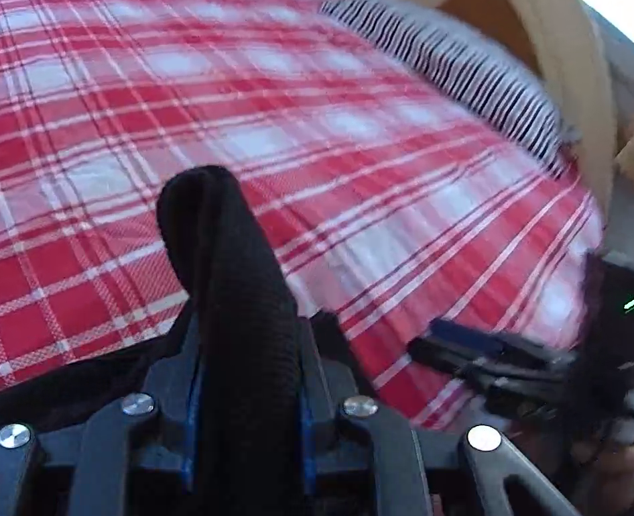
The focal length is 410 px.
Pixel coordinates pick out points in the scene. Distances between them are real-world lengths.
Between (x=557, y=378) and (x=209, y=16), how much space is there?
66.3 cm

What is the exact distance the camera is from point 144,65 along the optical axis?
404mm

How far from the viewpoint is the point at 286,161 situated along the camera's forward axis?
0.390 m

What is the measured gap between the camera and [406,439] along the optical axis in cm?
7.5

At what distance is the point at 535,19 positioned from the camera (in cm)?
85.4

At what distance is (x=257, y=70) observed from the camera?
0.501m

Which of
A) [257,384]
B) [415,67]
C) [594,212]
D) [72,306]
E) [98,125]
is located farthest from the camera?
[415,67]

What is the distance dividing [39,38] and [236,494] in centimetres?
52.1

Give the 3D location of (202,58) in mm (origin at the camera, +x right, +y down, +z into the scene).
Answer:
(-141, -254, 465)

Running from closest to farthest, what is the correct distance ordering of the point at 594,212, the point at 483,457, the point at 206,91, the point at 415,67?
the point at 483,457
the point at 206,91
the point at 594,212
the point at 415,67

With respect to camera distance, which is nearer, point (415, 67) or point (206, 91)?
point (206, 91)

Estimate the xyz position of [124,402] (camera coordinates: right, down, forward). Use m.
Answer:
(-0.039, 0.031, 0.076)

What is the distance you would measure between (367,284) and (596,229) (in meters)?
0.496

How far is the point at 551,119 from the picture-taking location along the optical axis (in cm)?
72.9

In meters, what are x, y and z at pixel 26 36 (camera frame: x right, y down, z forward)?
(-0.343, -0.266, 0.350)

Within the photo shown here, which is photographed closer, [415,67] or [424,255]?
[424,255]

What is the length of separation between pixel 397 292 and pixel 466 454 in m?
0.259

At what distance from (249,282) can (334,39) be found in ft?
2.427

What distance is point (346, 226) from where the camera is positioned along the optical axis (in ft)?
1.135

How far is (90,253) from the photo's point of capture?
24.4 centimetres

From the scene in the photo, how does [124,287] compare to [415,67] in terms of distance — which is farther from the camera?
[415,67]

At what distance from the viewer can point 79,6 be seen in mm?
442

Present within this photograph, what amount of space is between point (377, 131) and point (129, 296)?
38.3 centimetres
